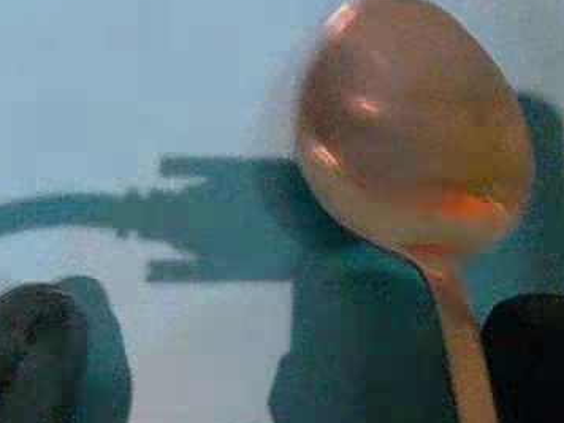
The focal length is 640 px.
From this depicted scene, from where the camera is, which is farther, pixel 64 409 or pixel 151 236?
pixel 151 236

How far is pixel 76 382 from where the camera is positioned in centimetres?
8.4

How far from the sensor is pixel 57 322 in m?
0.082

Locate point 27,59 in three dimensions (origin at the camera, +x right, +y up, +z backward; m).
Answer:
(-0.045, 0.027, -0.114)

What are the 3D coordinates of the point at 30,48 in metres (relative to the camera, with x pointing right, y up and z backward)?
(-0.045, 0.029, -0.114)

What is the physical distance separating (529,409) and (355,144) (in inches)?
1.94

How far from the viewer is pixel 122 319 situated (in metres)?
0.097

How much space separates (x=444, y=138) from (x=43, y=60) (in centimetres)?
7.1

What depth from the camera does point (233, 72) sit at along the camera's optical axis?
0.382 feet

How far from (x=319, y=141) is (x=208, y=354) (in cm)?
4.0

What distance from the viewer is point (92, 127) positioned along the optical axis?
11.0 cm

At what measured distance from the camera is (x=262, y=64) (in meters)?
0.116

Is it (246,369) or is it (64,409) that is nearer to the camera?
(64,409)

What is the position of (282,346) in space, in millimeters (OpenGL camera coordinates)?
(0, -21, -100)

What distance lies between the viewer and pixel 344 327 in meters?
0.107

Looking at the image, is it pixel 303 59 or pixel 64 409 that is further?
pixel 303 59

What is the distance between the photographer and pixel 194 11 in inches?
4.59

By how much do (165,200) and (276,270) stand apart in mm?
22

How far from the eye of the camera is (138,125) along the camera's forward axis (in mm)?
111

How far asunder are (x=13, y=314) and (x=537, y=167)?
0.087 m
